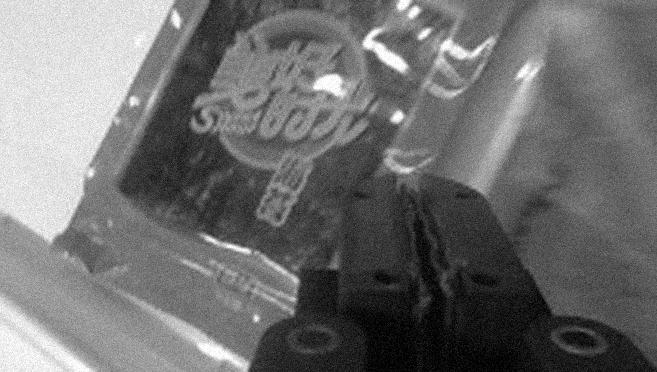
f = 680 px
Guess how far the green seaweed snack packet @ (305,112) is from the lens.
21.0 centimeters

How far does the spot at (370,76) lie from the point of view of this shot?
20.5 centimeters

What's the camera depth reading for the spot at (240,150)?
21.6 centimeters

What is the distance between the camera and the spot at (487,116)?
20.6 centimeters

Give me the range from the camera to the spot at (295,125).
21.0 centimeters

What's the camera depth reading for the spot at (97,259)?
22.6 centimeters

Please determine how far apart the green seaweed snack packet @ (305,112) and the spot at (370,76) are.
2.3 centimeters

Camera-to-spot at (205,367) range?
21.6 centimeters

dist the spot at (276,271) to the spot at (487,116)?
7.9 centimeters

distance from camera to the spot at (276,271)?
19.9 centimeters

